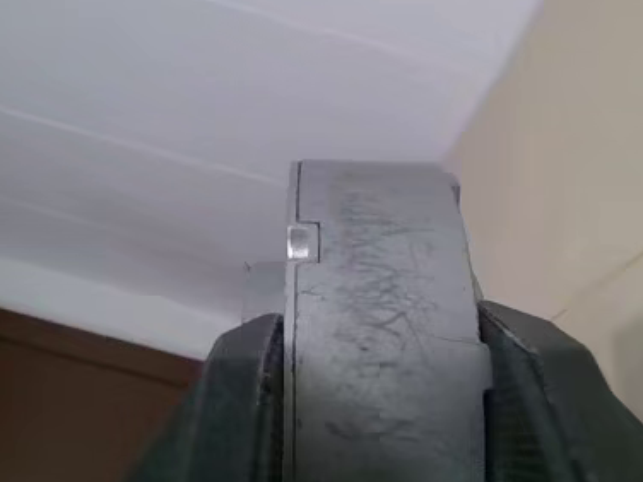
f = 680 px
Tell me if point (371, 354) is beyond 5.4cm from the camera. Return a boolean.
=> true
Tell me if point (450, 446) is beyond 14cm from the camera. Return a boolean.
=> false
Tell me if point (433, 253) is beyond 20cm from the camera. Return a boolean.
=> false
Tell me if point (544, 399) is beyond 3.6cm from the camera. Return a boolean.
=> true
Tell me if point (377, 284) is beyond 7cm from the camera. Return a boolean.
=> true
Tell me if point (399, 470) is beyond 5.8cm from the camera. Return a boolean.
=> true
